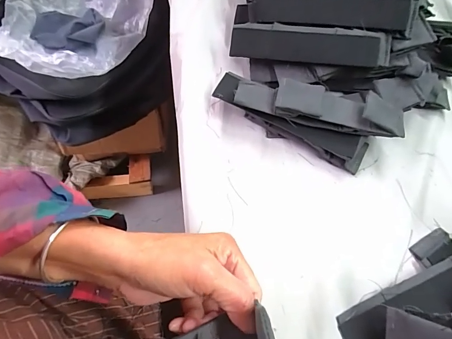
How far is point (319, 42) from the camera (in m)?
0.424
